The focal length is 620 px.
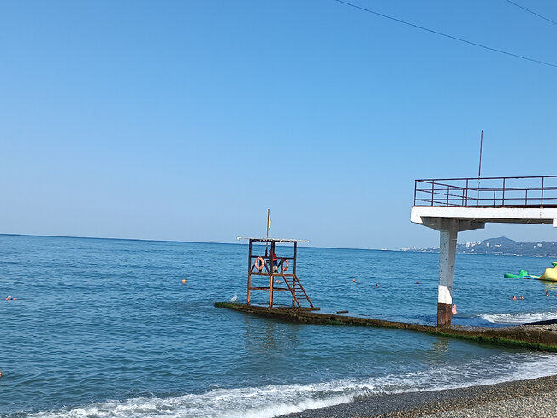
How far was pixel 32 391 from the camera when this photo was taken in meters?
16.8

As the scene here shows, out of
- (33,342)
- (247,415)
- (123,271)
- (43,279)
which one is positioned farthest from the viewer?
(123,271)

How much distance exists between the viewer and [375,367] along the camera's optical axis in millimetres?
20879

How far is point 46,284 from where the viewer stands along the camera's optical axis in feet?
178

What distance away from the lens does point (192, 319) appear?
33648mm

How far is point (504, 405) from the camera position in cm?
1397

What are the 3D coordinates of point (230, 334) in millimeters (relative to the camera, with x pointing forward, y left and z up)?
(28300, 2146, -5760)

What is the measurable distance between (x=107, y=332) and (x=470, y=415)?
19.3 metres

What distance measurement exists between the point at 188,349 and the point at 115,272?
53299mm

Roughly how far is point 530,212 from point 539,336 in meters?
5.24

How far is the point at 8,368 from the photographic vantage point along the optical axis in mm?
19638

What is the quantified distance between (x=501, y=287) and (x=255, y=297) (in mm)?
35065

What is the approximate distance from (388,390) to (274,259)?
16926 millimetres

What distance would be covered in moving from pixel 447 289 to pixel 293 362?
1025 centimetres

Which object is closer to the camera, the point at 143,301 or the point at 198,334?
the point at 198,334

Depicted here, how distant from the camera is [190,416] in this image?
1424 cm

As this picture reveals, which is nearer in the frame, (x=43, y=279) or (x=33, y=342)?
(x=33, y=342)

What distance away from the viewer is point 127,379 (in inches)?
730

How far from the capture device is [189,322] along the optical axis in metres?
32.3

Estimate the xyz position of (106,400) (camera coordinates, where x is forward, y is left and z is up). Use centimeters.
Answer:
(1604, 436, -492)

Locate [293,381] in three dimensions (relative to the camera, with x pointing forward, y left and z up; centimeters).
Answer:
(1873, -48, -531)

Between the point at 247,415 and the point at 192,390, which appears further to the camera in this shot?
the point at 192,390

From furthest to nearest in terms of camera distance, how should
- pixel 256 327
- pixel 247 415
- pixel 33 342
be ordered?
pixel 256 327 → pixel 33 342 → pixel 247 415
